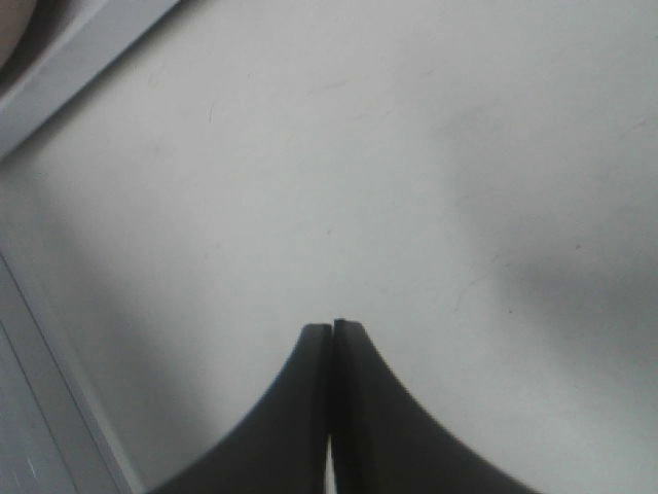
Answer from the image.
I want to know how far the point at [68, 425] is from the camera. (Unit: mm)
Approximately 309 millimetres.
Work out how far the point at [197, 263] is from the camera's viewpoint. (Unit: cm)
Somewhere near 27.3 centimetres.
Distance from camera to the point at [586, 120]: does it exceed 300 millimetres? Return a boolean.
false
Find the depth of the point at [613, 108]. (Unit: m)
It's roughly 0.165 metres from the lens.
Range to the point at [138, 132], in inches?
That's 12.1 inches.
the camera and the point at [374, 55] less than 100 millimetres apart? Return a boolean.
false
